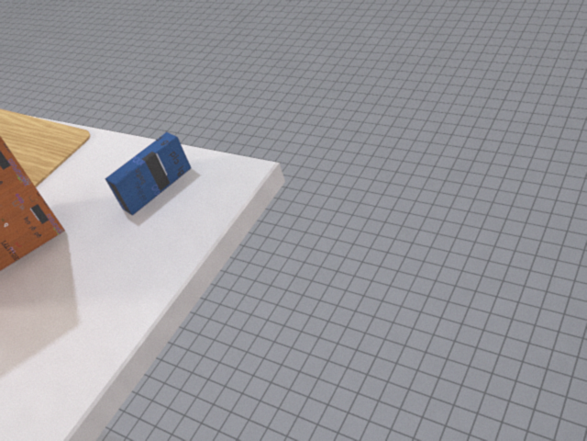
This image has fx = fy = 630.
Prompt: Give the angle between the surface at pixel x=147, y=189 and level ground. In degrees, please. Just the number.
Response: 90

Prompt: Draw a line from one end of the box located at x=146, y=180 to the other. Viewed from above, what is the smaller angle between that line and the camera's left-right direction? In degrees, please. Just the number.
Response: 47

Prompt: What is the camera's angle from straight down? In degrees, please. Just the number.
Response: 47

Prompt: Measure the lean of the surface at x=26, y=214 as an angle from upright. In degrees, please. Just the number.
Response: 0

